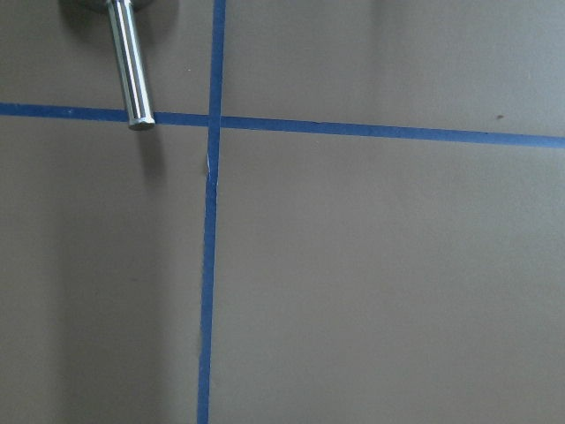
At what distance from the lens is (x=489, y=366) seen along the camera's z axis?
38.3cm

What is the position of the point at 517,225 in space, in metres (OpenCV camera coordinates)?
(0.218, 0.014, 0.380)

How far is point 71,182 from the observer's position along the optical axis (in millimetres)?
339

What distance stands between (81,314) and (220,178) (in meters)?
0.163

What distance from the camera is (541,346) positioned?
387 mm

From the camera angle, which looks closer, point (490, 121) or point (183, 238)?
point (183, 238)

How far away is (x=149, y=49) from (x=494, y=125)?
0.312m

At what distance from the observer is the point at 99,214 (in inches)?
13.49

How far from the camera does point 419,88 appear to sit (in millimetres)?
365

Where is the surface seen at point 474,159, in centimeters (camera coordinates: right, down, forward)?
(17.5, -4.7, 37.3)

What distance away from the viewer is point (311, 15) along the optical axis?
353 millimetres

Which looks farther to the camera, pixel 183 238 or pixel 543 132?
pixel 543 132

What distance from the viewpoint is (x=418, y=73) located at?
36.5 centimetres

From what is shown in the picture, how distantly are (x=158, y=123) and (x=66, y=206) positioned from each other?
0.103m

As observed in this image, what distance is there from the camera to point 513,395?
0.386 m

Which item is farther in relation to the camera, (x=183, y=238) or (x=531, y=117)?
(x=531, y=117)

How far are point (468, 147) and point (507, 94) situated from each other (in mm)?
61

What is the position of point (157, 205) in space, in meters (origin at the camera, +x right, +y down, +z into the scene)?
(-0.107, -0.004, 0.347)

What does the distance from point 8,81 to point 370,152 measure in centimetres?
30.8

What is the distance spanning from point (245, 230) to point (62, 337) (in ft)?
0.587

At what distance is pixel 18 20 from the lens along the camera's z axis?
0.330m
